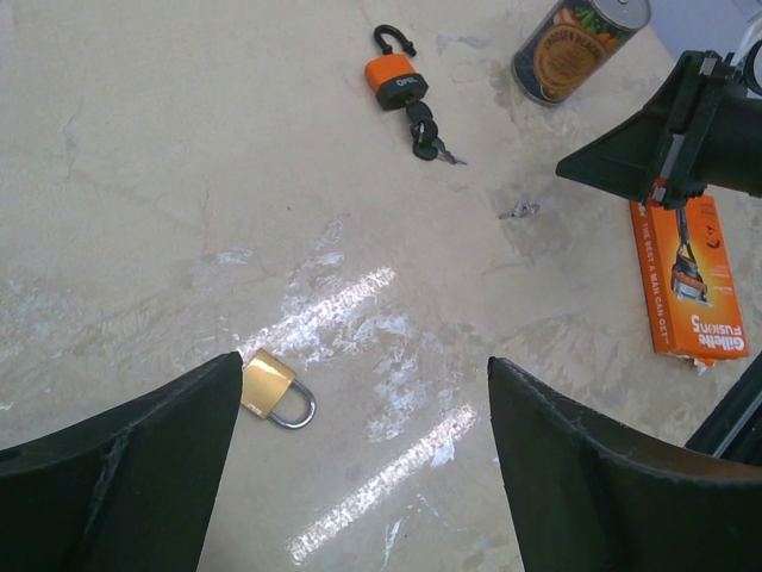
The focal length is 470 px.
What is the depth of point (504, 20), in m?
0.504
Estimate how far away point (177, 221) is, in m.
0.327
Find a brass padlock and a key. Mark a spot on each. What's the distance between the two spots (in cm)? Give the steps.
Brass padlock: pixel (268, 378), depth ≈ 30.7 cm
Key: pixel (437, 143), depth ≈ 41.2 cm
Offset across the image ≈ 22.5 cm
Depth offset = 41.2 - 30.7 = 10.5 cm
Distance = √(offset across the image² + depth offset²) = √(22.5² + 10.5²) = 24.8 cm
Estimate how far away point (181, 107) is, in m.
0.351
